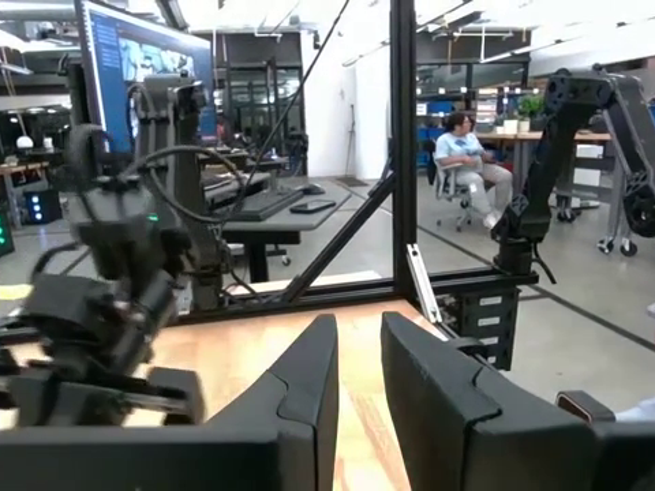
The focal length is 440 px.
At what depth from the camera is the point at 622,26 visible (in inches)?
204.86

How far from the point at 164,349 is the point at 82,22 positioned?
96.9cm

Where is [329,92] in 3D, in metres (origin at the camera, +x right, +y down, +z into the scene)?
(0.020, -1.879, 5.425)

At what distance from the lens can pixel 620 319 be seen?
248.7 centimetres

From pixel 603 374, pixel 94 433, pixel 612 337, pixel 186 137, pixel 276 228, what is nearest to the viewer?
pixel 94 433

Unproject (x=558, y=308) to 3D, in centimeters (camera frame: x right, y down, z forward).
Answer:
(137.4, 37.8, 265.6)

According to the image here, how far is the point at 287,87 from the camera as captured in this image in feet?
17.95

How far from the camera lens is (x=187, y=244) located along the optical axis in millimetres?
412

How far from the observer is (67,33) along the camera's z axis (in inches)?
202.78

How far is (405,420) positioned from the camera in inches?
3.36

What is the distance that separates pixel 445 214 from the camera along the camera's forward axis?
192.53 inches

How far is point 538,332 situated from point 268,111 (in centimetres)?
408.2

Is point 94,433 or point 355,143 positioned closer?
point 94,433

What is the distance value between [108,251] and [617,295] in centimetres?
320.7

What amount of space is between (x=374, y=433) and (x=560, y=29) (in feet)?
20.79

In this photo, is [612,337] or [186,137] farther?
[612,337]

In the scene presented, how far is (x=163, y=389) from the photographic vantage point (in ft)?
0.97

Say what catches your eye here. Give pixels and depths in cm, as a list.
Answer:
- monitor [146, 62]: 136.2 cm
